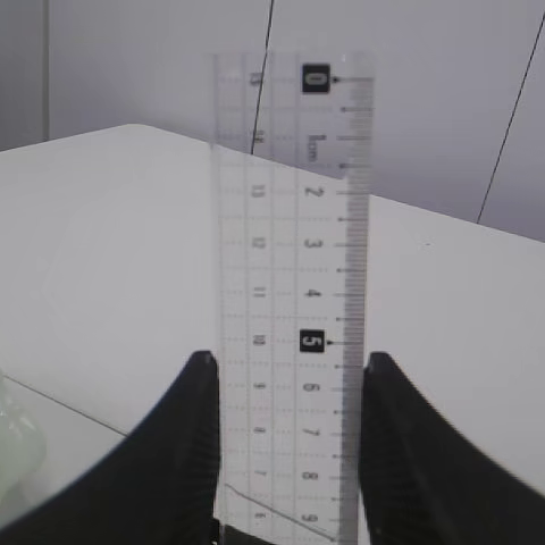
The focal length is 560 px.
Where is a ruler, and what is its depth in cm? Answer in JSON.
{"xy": [294, 224], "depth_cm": 10.2}
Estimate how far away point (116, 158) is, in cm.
83.2
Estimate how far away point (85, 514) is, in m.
0.065
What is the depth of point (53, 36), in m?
1.053
